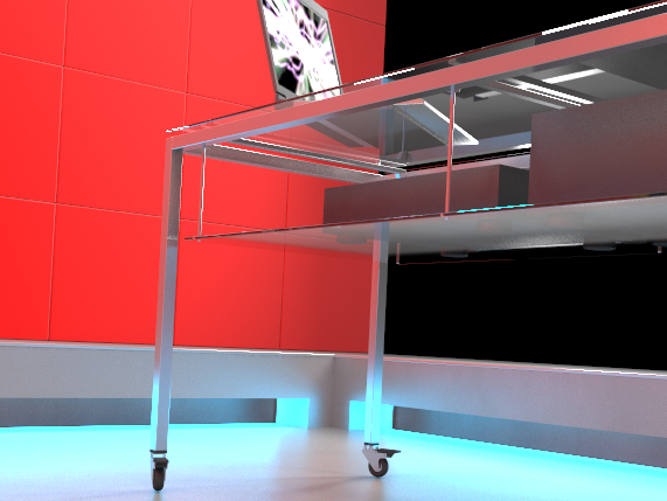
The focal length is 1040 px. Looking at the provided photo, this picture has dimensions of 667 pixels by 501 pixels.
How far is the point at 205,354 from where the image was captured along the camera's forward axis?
327 centimetres

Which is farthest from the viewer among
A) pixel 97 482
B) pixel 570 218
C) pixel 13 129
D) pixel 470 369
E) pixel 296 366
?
pixel 13 129

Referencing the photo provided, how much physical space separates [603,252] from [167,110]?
8.72 feet

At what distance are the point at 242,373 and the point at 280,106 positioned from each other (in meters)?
1.73

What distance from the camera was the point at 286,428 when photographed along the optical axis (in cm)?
346

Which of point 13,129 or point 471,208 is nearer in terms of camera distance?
point 471,208

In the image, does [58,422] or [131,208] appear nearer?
[58,422]

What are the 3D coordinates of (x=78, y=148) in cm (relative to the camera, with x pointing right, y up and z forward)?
(-93, 37, 391)

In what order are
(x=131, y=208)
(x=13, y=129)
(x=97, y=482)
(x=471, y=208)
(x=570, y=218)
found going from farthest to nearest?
(x=131, y=208), (x=13, y=129), (x=97, y=482), (x=471, y=208), (x=570, y=218)

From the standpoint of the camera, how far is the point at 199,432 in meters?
3.17

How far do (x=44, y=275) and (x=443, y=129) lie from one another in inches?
91.9

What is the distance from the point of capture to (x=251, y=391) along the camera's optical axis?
337cm

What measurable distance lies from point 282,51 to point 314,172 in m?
0.39

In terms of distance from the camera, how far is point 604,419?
103 inches

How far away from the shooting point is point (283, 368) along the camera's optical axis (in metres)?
3.45

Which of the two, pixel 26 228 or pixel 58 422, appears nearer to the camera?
pixel 58 422

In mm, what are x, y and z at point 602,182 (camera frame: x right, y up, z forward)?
(358, 91, 1369)

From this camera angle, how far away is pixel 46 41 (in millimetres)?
3858

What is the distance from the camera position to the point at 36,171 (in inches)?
150

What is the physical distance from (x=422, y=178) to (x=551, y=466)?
125 centimetres

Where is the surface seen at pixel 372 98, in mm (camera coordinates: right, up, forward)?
(57, 222, 1534)

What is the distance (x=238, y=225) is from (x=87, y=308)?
2.41 ft

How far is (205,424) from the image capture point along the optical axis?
136 inches
